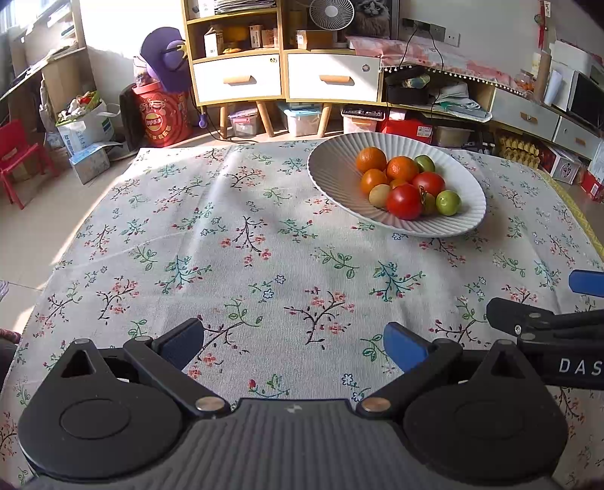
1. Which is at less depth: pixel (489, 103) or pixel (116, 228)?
pixel (116, 228)
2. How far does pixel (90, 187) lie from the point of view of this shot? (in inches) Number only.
39.7
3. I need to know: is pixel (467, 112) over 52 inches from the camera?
No
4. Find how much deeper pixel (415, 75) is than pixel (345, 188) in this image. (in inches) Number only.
21.4
